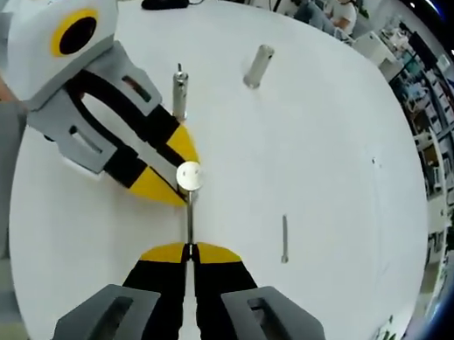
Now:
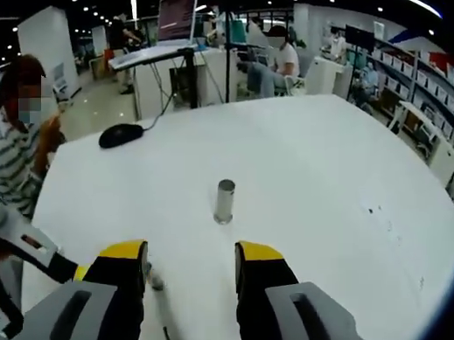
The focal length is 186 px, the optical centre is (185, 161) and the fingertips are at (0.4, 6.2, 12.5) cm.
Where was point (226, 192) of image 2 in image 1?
[265, 53]
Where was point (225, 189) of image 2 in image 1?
[264, 51]
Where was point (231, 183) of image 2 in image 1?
[270, 49]
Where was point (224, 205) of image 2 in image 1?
[258, 67]
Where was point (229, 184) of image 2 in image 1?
[269, 49]
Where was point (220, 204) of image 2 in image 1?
[254, 65]
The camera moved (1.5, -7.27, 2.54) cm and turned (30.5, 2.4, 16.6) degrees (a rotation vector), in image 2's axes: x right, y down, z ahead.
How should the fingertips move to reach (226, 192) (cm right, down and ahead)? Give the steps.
Match in image 1: (265, 53)
Lens distortion: too large to triangulate
Estimated depth ≈ 20.0 cm
Right of the camera = (x - centre x) · depth / focal length = (226 - 185) · 20.0 / 186 = 4.4 cm
Down from the camera = (y - centre y) · depth / focal length = (192 - 161) · 20.0 / 186 = 3.3 cm
Offset = (right, down, depth) - fingertips = (4.4, 3.3, 20.0) - (0.4, 6.2, 12.5) = (4.0, -2.9, 7.5) cm
Is that point where the fingertips would close? no
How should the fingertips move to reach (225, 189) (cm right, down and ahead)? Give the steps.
Match in image 1: (264, 51)
Lens distortion: too large to triangulate
Estimated depth ≈ 20.1 cm
Right of the camera = (x - centre x) · depth / focal length = (225 - 185) · 20.1 / 186 = 4.3 cm
Down from the camera = (y - centre y) · depth / focal length = (189 - 161) · 20.1 / 186 = 3.0 cm
Offset = (right, down, depth) - fingertips = (4.3, 3.0, 20.1) - (0.4, 6.2, 12.5) = (3.9, -3.2, 7.6) cm
Is that point where the fingertips would close? no
